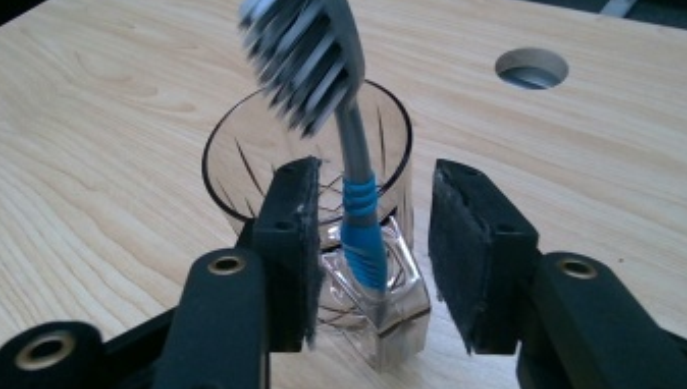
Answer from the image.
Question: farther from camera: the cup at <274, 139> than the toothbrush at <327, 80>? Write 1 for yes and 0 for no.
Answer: 1

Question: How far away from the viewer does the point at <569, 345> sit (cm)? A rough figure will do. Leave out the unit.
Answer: 6

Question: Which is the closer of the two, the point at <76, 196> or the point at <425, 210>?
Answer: point at <425, 210>

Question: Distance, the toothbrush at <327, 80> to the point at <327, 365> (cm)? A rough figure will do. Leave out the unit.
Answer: 17

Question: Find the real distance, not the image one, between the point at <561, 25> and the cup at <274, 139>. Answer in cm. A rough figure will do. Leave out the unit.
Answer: 27

